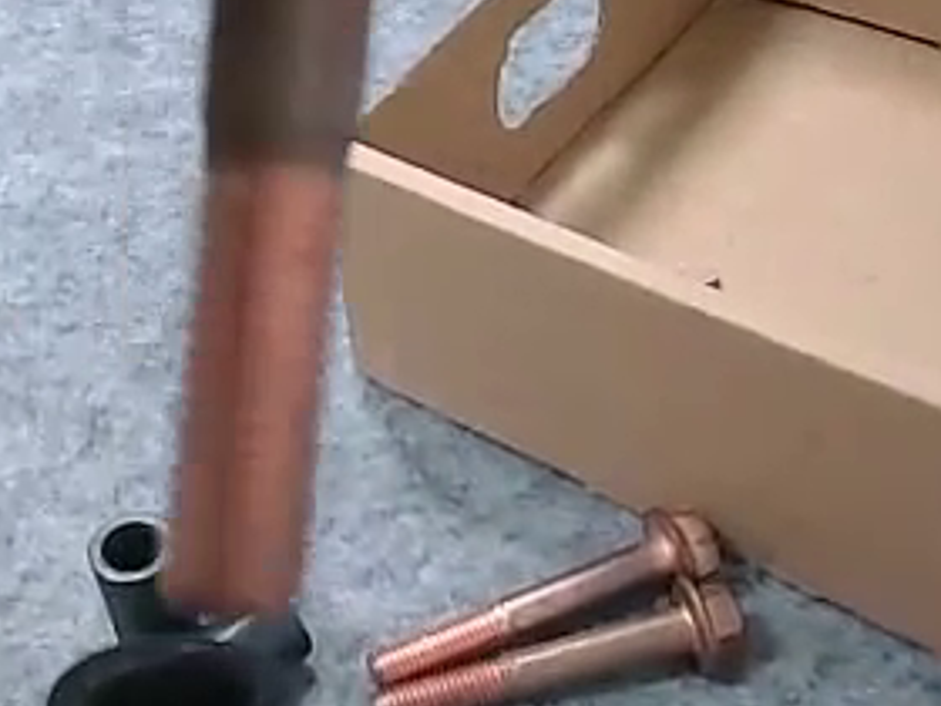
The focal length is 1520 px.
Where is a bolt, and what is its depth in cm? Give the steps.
Pixel: (673, 546)
Edges: (374, 654), (713, 532)
Size in pixels = √((713 - 374)² + (654 - 532)²) = 360 px
True size ≈ 6.9 cm
Depth = focal length · true size / size in pixels = 1520 · 6.9 / 360 = 29.1 cm
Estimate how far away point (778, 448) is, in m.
0.28
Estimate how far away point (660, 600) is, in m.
0.30
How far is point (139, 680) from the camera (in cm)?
13.0
